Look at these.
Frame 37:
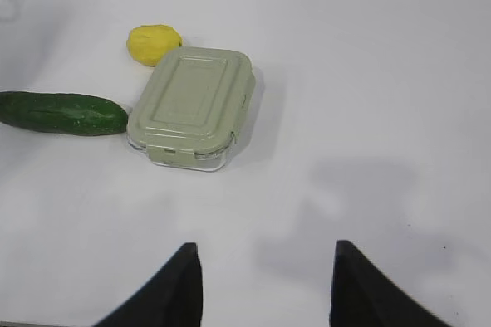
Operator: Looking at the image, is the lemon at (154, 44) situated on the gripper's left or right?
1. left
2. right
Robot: 1
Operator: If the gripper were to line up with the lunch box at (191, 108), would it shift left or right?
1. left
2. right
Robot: 1
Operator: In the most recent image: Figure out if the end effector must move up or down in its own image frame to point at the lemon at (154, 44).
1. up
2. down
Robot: 1
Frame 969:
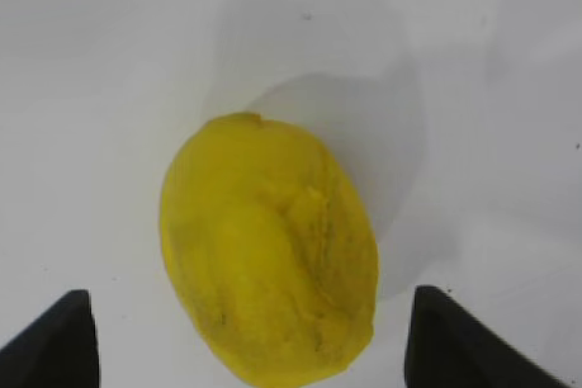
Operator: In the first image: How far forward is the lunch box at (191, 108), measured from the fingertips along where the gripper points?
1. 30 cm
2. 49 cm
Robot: 1
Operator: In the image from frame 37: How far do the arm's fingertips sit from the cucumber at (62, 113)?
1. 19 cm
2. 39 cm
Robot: 2
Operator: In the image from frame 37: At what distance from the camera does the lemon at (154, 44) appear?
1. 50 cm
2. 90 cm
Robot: 1
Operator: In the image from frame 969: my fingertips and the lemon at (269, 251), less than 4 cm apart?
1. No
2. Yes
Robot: 2
